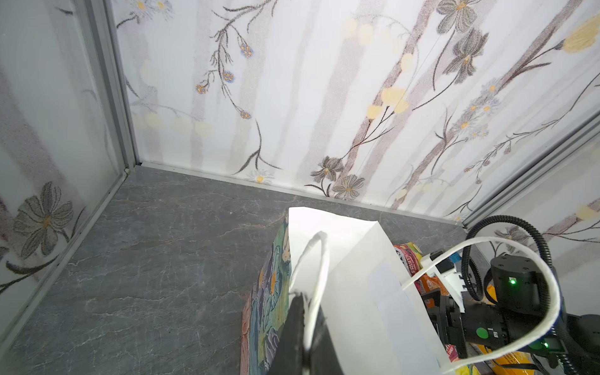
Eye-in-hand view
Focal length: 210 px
Question: how far apart the point at <160, 22> and the point at <252, 102>
[A] 19 centimeters [B] 9 centimeters
Answer: [A]

Question: Looking at this photo, what's the depth of the point at <160, 22>?
[A] 10 centimeters [B] 19 centimeters [C] 37 centimeters
Answer: [C]

Question: How far is the point at <305, 43> to the point at <544, 348>?
[A] 101 centimeters [B] 175 centimeters [C] 58 centimeters [D] 303 centimeters
Answer: [C]

